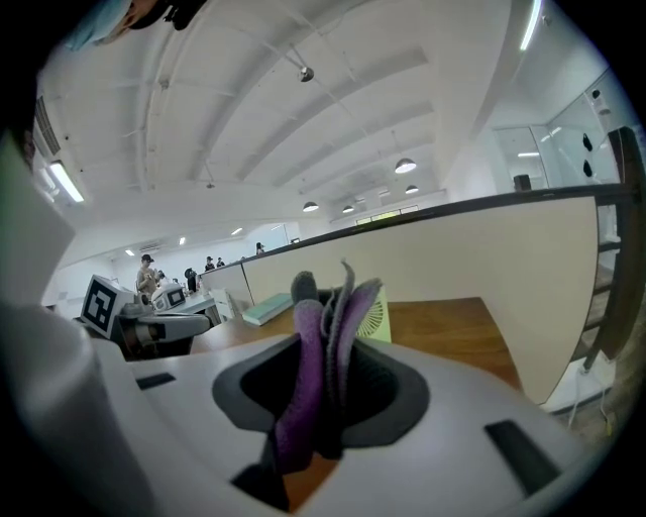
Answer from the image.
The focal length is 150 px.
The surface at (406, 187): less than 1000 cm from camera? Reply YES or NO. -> YES
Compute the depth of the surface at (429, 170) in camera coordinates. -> roughly 440.0 cm
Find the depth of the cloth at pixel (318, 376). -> roughly 8.1 cm
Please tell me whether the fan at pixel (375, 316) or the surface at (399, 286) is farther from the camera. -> the surface at (399, 286)
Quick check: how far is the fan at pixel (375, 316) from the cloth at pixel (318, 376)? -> roughly 24.3 cm
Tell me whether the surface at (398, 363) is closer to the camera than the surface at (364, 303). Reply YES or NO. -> YES
